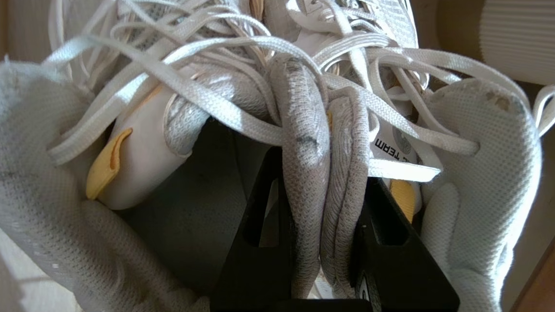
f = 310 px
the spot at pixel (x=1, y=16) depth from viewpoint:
13.4 inches
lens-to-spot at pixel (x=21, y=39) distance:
14.0 inches
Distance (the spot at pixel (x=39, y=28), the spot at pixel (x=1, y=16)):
1.2 inches
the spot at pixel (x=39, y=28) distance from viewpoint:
14.2 inches
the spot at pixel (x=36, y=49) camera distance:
14.3 inches
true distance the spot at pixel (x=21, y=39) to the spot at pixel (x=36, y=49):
0.6 inches
